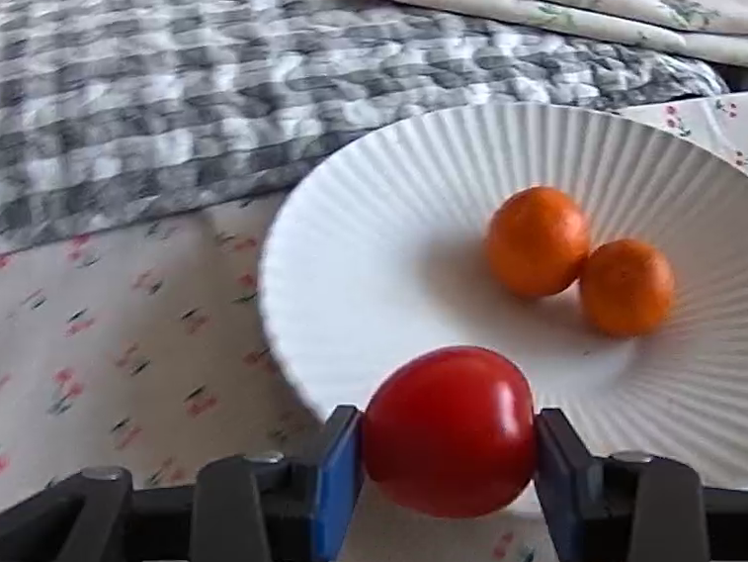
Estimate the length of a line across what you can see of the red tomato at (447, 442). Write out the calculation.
Actual size ≈ 3.3 cm
Edges: (444, 348), (451, 517)
Size in the image = √((451 − 444)² + (517 − 348)²) = 169 px
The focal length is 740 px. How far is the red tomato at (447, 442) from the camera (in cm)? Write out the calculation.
Distance = focal length × actual size / size in the image = 740 × 3.3 / 169 = 14.4 cm
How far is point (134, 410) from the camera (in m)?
0.247
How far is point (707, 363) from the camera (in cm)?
25.7
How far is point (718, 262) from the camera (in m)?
0.291
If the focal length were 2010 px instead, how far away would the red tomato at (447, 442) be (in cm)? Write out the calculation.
Distance = focal length × actual size / size in the image = 2010 × 3.3 / 169 = 39.2 cm
